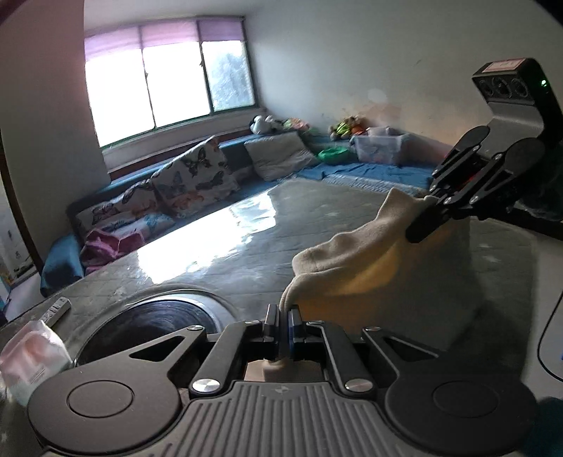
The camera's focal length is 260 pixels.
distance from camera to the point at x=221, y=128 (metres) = 2.8
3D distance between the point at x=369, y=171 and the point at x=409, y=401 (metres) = 2.0
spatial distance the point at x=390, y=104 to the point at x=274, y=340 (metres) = 2.4
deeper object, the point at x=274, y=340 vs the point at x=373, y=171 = point at x=373, y=171
